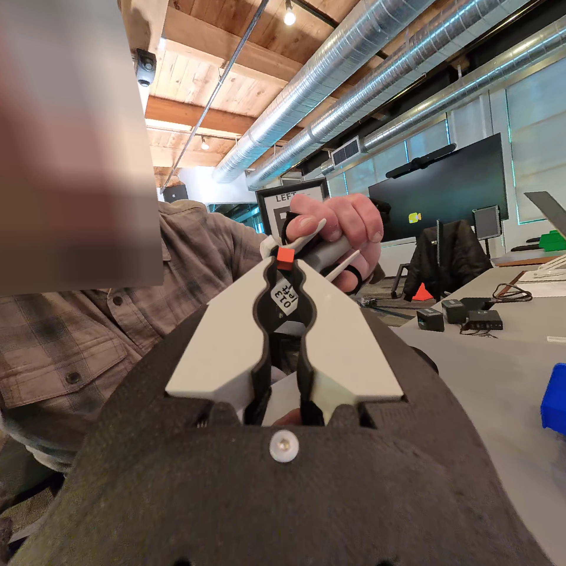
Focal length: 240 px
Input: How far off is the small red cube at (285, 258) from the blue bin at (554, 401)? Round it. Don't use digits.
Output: thirty centimetres
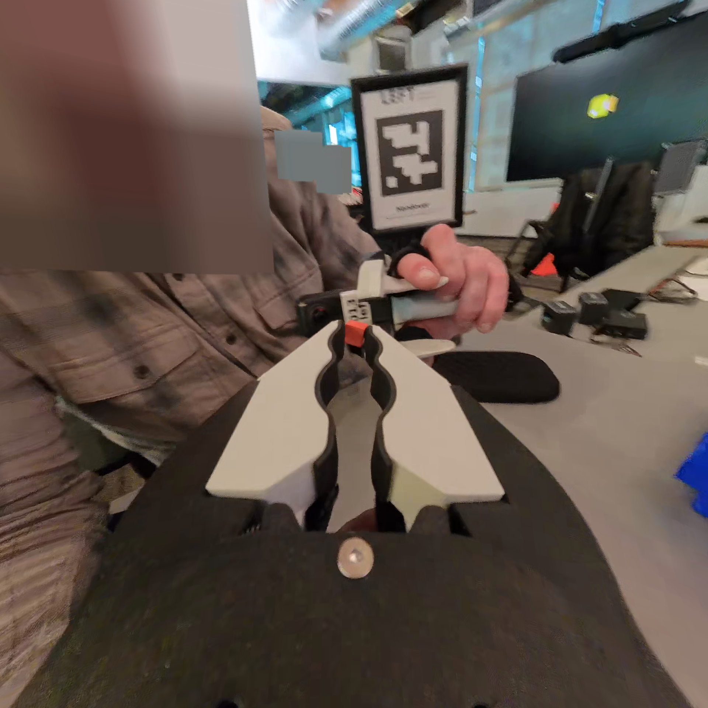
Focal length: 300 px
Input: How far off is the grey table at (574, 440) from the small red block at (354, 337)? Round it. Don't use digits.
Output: thirty-five centimetres
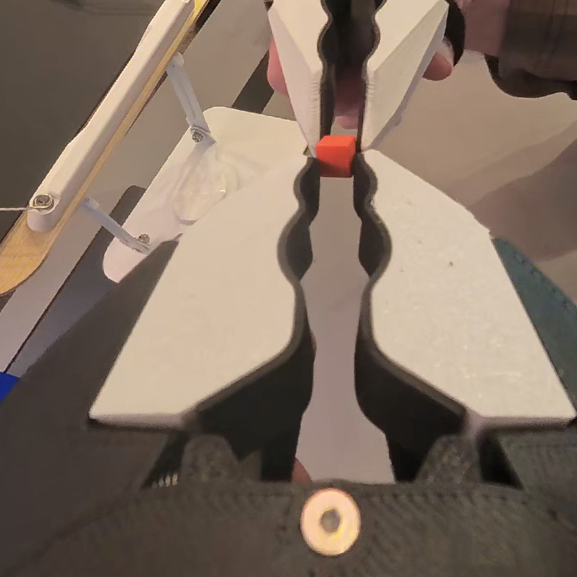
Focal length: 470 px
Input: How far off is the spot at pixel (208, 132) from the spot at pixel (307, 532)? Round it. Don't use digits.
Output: fifty centimetres
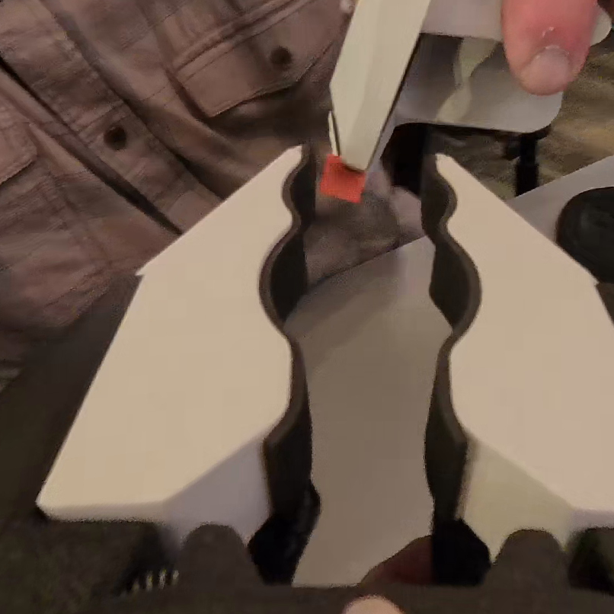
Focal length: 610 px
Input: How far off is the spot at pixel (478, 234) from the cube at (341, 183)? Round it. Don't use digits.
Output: five centimetres
